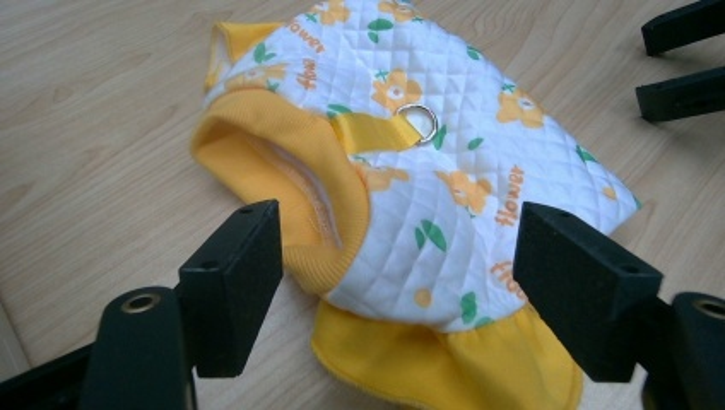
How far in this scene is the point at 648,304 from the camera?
0.211 feet

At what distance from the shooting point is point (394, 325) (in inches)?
5.48

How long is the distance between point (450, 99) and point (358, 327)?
12.6 cm

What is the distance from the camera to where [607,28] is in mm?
267

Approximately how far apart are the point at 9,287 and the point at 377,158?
0.174 metres

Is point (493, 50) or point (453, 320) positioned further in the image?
point (493, 50)

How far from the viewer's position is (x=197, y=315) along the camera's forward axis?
0.066 m

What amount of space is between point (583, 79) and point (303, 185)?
19.5cm

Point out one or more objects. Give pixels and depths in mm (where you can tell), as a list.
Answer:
- ribbed yellow collar [291, 183]: 178 mm
- metal ring [418, 122]

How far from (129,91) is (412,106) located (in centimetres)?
17.6

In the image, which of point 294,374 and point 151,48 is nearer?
point 294,374

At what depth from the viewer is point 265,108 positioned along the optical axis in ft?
0.549

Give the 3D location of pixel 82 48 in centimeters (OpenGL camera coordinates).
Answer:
(-19.0, 10.6, -25.0)

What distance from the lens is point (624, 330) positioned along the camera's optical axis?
0.215 feet

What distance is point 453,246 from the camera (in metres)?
0.141

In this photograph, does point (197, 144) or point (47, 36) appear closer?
point (197, 144)

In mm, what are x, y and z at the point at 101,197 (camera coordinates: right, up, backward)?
(-134, 4, -189)

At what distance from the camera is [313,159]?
160 mm
